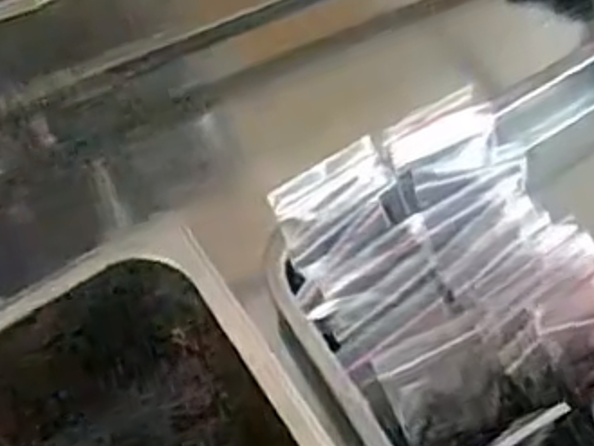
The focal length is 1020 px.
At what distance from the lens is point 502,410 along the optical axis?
1.681ft

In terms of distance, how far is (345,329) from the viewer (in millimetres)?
526

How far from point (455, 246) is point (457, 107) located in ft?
0.259

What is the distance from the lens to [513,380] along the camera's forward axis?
0.500 meters

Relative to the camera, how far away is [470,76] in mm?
848

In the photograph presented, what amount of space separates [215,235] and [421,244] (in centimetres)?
30.0

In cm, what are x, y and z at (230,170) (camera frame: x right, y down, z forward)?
(-5.3, -4.2, 80.8)

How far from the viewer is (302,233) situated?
1.742 ft

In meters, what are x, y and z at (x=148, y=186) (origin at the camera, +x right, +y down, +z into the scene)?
(-0.114, -0.029, 0.788)

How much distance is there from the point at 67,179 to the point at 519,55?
0.382m

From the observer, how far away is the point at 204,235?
0.808m

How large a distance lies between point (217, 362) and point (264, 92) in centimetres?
36.0

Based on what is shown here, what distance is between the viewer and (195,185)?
2.620ft

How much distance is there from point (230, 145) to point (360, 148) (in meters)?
0.268

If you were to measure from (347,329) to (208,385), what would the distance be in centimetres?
7.9

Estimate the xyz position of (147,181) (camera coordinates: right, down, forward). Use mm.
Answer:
(-115, -33, 788)

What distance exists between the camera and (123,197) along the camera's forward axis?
2.568 feet

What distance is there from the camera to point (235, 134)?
2.637 ft
